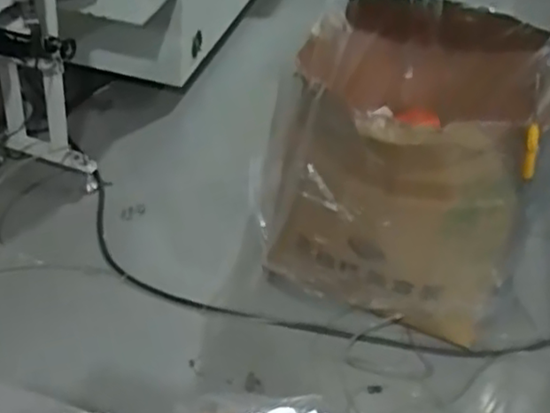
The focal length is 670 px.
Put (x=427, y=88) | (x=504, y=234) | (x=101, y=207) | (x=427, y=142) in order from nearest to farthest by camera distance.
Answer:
(x=427, y=142) → (x=504, y=234) → (x=427, y=88) → (x=101, y=207)

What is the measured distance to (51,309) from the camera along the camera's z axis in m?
1.787

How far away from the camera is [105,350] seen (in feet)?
5.719

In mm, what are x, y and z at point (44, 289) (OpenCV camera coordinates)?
(-641, 231, 1816)

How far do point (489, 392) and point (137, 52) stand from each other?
1671mm

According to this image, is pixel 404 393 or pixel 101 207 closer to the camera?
pixel 404 393

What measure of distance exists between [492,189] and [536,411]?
603mm

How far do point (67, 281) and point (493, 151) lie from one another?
3.822 ft

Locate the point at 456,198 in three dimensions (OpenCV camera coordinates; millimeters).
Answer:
(399, -18, 1514)

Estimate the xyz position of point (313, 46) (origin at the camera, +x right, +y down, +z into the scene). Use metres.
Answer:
(0.091, -0.379, 1.600)

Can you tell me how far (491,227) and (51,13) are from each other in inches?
56.50

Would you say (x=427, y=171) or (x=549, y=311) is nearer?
(x=427, y=171)

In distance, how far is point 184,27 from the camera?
249.5 cm

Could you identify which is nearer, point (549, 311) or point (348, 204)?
point (348, 204)

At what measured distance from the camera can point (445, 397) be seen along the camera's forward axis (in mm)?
1702

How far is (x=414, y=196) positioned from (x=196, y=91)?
158.6 centimetres

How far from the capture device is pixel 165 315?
179.1 cm

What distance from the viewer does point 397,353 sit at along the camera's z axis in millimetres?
1759

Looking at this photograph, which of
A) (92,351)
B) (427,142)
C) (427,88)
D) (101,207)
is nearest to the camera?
(427,142)

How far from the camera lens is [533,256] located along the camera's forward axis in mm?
2171

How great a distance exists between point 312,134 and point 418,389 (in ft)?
2.322

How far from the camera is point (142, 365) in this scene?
1.723 m

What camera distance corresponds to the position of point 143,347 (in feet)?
5.729
